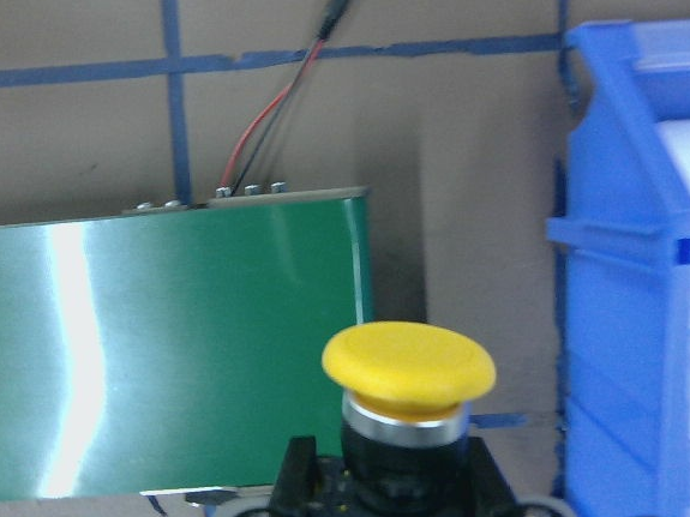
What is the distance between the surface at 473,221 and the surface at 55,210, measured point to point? 264 millimetres
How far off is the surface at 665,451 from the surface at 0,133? 400 millimetres
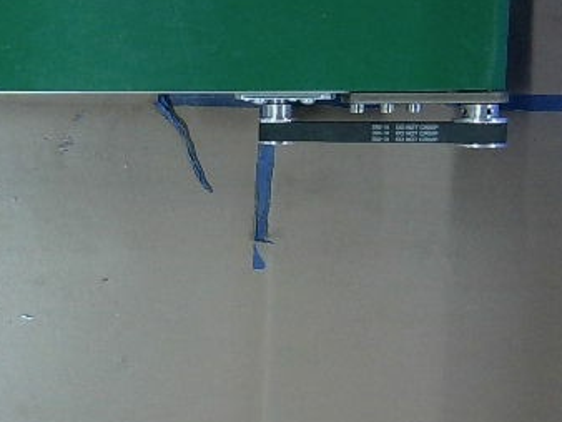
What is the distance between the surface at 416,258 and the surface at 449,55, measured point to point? 136 millimetres
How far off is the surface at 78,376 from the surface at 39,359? 26 millimetres
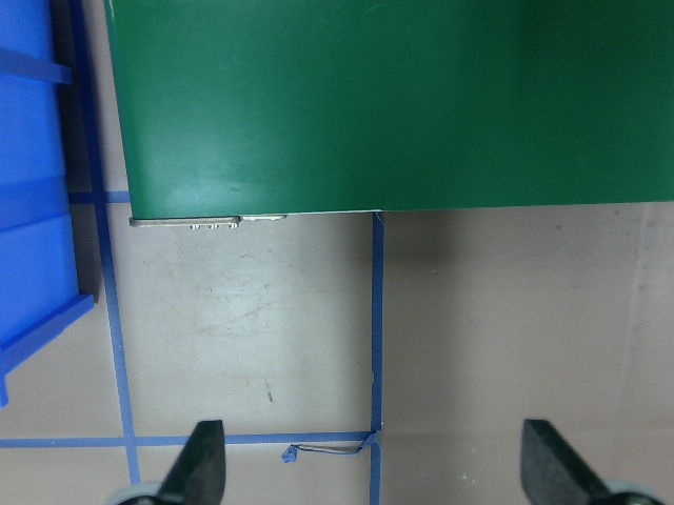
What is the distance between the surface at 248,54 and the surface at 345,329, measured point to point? 250 millimetres
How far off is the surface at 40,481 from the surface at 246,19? 478 millimetres
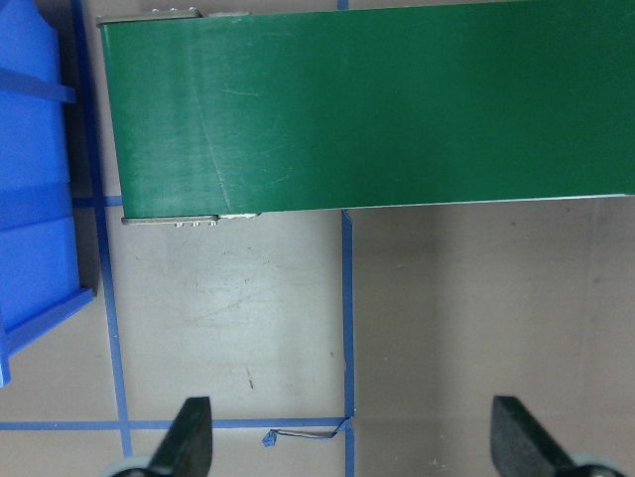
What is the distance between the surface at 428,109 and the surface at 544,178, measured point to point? 108 millimetres
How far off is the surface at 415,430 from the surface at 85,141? 440 millimetres
